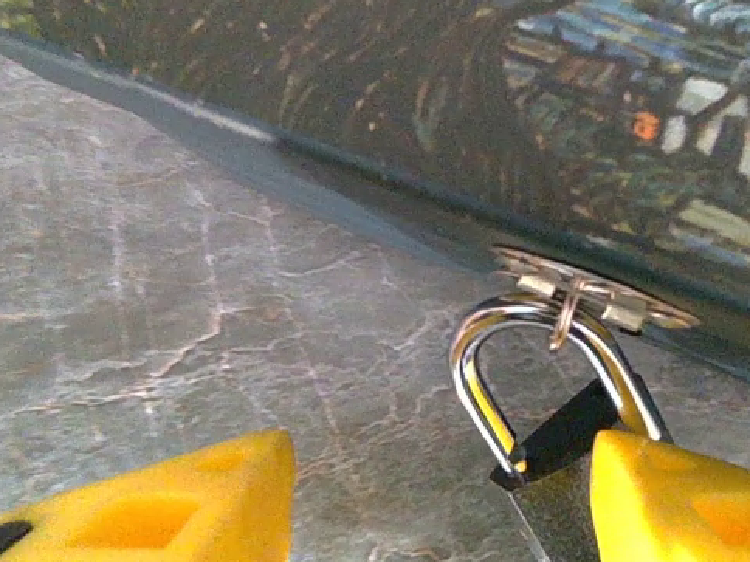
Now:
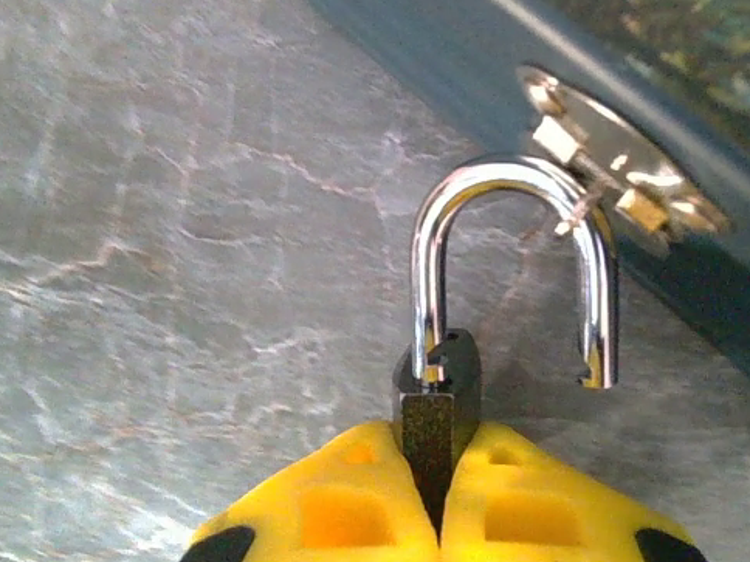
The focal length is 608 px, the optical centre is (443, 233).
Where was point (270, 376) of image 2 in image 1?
[418, 366]
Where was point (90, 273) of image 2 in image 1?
[209, 345]
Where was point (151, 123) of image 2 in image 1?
[215, 192]
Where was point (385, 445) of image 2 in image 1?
moved
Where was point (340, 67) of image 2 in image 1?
hidden
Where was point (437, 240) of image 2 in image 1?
moved
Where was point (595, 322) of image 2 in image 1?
moved
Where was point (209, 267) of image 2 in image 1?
[322, 294]
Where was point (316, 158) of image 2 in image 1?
hidden
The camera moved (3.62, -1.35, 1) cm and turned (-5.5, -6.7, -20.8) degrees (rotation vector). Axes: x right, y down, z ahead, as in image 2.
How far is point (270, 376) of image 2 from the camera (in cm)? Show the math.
Match in image 1: (418, 366)
Lens distortion: small
Corrected for the turn = (418, 366) rotated by (5.5, 6.7, 20.8) degrees = (453, 302)
Parallax in x = 453 − 270 = 183 px
Pixels from centre = 453 − 443 = 10 px
Depth = (focal length × move right − pixels from centre × move ahead) / parallax = (608 × 3.62 − 10 × 1) / 183 = (2200.96 − 10) / 183 = 2190.96 / 183 = 12.0 cm
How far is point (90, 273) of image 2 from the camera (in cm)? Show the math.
Match in image 1: (209, 345)
Lens distortion: small
Corrected for the turn = (209, 345) rotated by (5.5, 6.7, 20.8) degrees = (274, 210)
Parallax in x = 274 − 90 = 184 px
Pixels from centre = 274 − 443 = -169 px
Depth = (focal length × move right − pixels from centre × move ahead) / parallax = (608 × 3.62 − (-169) × 1) / 184 = (2200.96 − (-169)) / 184 = 2369.96 / 184 = 12.9 cm
